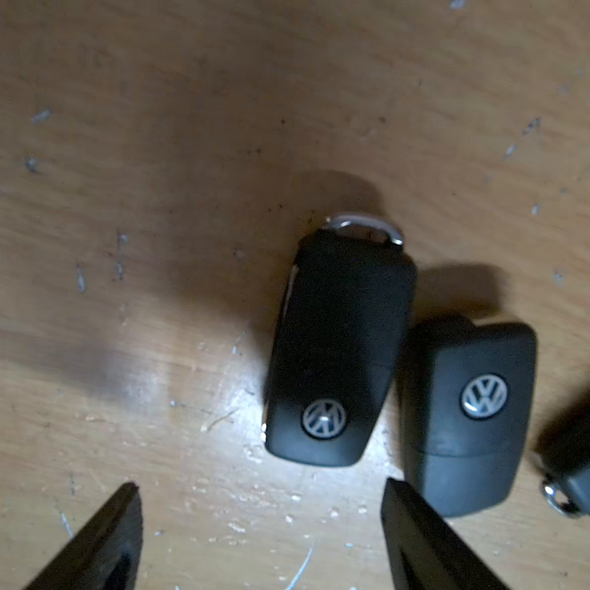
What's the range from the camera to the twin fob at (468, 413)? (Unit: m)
0.096
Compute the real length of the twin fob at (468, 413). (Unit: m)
0.061
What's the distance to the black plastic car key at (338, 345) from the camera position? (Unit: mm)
88
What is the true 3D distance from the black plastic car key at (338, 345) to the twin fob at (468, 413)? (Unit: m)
0.044
